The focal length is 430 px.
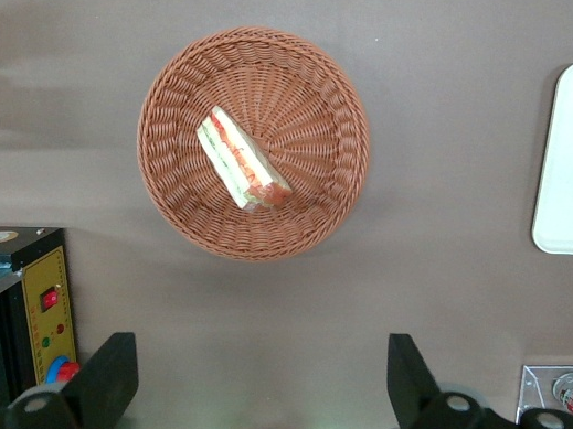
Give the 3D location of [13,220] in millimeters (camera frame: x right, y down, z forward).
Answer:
(-395, 8, 629)

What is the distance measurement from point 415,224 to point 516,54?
10.26 inches

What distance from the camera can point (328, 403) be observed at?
68.4cm

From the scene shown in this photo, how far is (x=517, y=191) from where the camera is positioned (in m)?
0.590

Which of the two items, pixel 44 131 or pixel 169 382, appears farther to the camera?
pixel 169 382

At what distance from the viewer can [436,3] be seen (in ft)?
1.755

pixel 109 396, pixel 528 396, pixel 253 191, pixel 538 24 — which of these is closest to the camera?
pixel 109 396

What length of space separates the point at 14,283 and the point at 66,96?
0.253 m

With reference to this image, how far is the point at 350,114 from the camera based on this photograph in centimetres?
53.0

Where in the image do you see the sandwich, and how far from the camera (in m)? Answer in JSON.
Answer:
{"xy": [243, 160], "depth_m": 0.500}

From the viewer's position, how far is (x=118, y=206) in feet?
2.027

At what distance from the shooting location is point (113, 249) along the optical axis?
0.634m

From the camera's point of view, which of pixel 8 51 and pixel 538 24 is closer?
pixel 538 24

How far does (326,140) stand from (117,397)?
478 millimetres

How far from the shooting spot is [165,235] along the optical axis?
62.6cm

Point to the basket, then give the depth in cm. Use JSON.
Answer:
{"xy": [317, 76], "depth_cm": 53.5}

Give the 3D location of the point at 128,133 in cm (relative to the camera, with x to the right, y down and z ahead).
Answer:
(-21.7, -11.1, 59.2)

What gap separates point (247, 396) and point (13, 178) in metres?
0.477

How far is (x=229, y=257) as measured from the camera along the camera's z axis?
1.881ft
